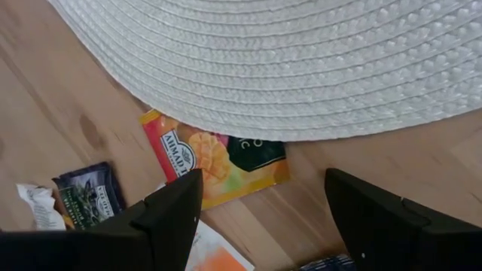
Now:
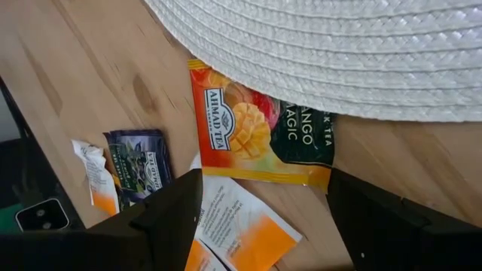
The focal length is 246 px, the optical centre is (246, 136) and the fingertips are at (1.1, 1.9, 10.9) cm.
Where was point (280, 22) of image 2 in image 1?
[200, 67]
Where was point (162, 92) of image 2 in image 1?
[108, 130]
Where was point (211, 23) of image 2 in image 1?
[145, 69]
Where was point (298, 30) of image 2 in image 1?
[215, 74]
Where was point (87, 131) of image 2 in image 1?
[35, 174]
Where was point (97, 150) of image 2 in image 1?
[45, 191]
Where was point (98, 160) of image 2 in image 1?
[46, 202]
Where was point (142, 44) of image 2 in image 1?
[88, 87]
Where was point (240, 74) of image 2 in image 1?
[174, 110]
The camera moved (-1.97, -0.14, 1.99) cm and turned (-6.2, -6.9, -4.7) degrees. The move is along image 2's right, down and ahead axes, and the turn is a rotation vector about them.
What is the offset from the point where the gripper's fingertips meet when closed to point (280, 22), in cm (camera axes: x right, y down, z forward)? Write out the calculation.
Same point in image 1: (200, 67)
Lens distortion: small
Corrected for the turn = (200, 67) rotated by (6.2, 6.9, 4.7) degrees = (236, 36)
Shift in x = 236 - 280 = -44 px
Pixels from centre = 236 - 246 = -10 px
Depth = (focal length × move right - pixels from centre × move ahead) / shift = (246 × (-1.97) - (-10) × 1.99) / (-44) = (-484.62 - (-19.9)) / (-44) = -464.72 / (-44) = 10.6 cm
Right of the camera = (x - centre x) × depth / focal length = (280 - 246) × 10.6 / 246 = 1.5 cm
Down from the camera = (y - centre y) × depth / focal length = (22 - 136) × 10.6 / 246 = -4.9 cm
From the fingertips = (right, down, depth) - fingertips = (1.5, -4.9, 10.6) - (1.1, 1.9, 10.9) = (0.4, -6.8, -0.3) cm
Between the fingers? no
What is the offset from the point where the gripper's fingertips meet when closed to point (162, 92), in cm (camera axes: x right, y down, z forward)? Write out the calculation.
Same point in image 1: (108, 130)
Lens distortion: small
Corrected for the turn = (108, 130) rotated by (6.2, 6.9, 4.7) degrees = (145, 95)
Shift in x = 145 - 162 = -17 px
Pixels from centre = 145 - 246 = -101 px
Depth = (focal length × move right - pixels from centre × move ahead) / shift = (246 × (-1.97) - (-101) × 1.99) / (-17) = (-484.62 - (-200.99)) / (-17) = -283.63 / (-17) = 16.7 cm
Right of the camera = (x - centre x) × depth / focal length = (162 - 246) × 16.7 / 246 = -5.7 cm
Down from the camera = (y - centre y) × depth / focal length = (92 - 136) × 16.7 / 246 = -3.0 cm
From the fingertips = (right, down, depth) - fingertips = (-5.7, -3.0, 16.7) - (1.1, 1.9, 10.9) = (-6.8, -4.9, 5.8) cm
Between the fingers? no
